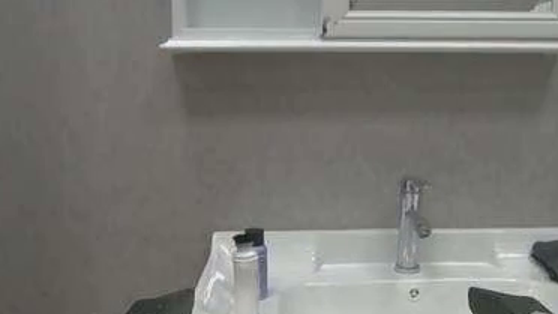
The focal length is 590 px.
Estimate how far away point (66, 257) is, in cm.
121.3
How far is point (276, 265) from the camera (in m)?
1.156
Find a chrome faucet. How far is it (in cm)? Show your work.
Location: (414, 227)
Edges: (411, 271), (417, 178)
Span in the image = √((417 − 411)² + (271 − 178)²) = 93 px
Physical span ≈ 18.8 cm
Depth = focal length × physical span / span in the image = 590 × 18.8 / 93 = 119.3 cm
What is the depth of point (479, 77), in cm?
117.0
